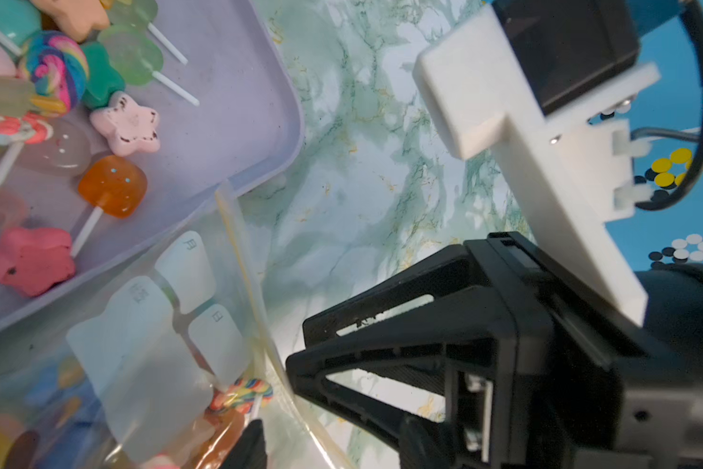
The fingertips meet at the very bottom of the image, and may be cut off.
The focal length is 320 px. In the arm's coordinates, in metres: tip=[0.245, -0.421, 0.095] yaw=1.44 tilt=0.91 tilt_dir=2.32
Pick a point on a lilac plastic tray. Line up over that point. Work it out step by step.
Lilac plastic tray: at (228, 150)
Going straight down, the gripper lands at: (254, 404)
Error right in the image ≈ -0.007 m
Error up in the image ≈ 0.114 m
Image right, in the arm's axes = (cos(yaw), sin(yaw)) = (cos(1.44), sin(1.44)) = (0.130, 0.991)
Image up, in the arm's axes = (-sin(yaw), cos(yaw)) = (-0.991, 0.130)
Move = error right * image right + error up * image up = -0.007 * (0.130, 0.991) + 0.114 * (-0.991, 0.130) = (-0.114, 0.008) m
Goal = tip + move = (0.245, -0.421) + (-0.114, 0.008) = (0.131, -0.413) m
Length of the move = sqrt((-0.114)^2 + 0.008^2) = 0.114 m
Lined up already (within 0.02 m)? 0.114 >= 0.02, so no
